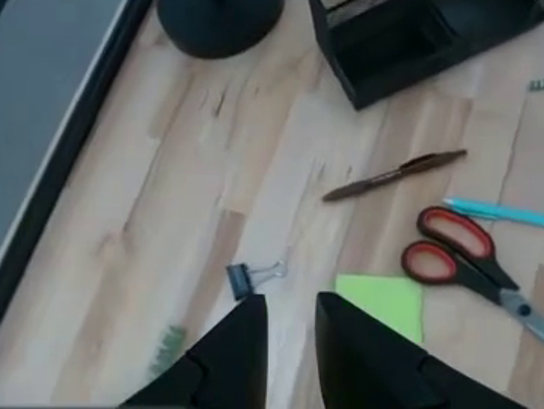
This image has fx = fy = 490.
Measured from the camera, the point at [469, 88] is 503 mm away.
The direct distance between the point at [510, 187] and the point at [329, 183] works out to 166 mm.
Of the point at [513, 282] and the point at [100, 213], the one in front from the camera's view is the point at [513, 282].
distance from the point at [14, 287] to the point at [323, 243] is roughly 343 mm
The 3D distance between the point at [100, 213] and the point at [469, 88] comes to 410 mm.
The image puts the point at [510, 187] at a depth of 459 mm.
